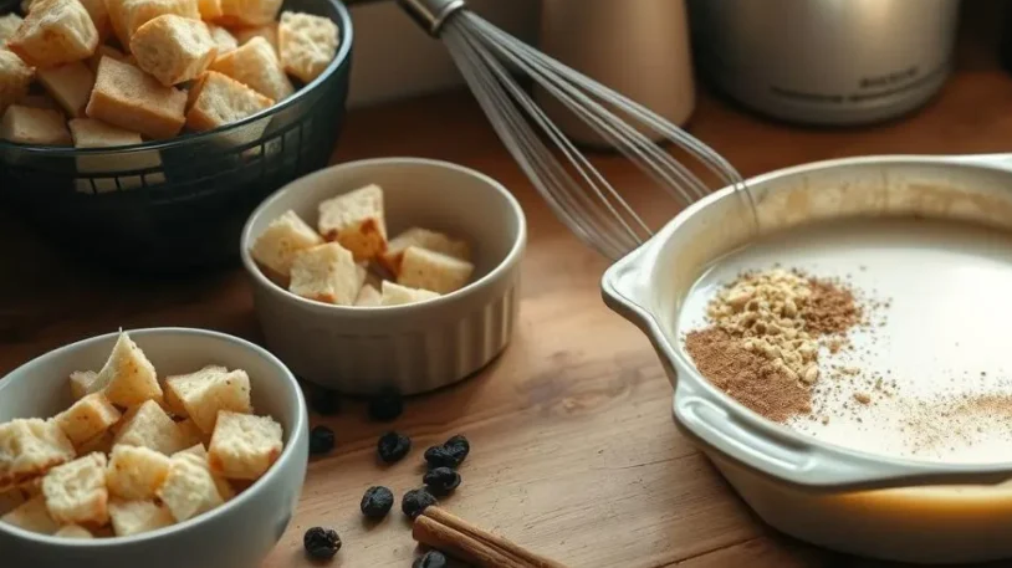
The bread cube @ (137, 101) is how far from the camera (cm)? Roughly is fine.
82 centimetres

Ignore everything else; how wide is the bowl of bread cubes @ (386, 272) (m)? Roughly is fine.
0.11 metres

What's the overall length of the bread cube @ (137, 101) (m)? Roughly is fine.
0.04 metres

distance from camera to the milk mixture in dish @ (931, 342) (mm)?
840 millimetres

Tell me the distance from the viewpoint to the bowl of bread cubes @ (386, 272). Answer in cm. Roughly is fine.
87 centimetres

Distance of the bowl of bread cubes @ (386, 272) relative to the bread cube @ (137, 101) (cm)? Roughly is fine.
12 centimetres

